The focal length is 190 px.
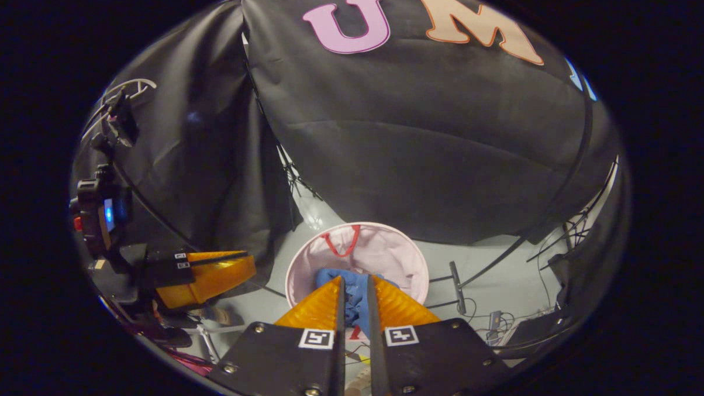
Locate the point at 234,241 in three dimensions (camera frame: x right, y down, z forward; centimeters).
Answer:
(-58.1, 23.7, 76.2)

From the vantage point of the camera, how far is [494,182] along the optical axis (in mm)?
500

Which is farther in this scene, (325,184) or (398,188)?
(325,184)

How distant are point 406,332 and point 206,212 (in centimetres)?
84.3

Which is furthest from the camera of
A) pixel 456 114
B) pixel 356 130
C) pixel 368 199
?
pixel 368 199

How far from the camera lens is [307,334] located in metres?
0.064

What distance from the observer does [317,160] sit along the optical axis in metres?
0.767

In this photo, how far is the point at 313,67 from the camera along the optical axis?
48.4cm

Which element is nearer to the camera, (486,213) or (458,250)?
(486,213)

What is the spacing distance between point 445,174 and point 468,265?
0.708m

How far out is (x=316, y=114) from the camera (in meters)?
0.613

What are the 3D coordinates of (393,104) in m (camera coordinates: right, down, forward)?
(0.125, -0.317, 0.485)

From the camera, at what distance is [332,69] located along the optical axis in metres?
0.470

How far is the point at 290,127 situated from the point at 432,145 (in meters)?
0.553

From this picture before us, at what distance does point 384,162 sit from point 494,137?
394 millimetres

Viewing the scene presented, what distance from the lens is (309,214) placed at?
40.62 inches

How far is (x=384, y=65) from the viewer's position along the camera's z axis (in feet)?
1.320
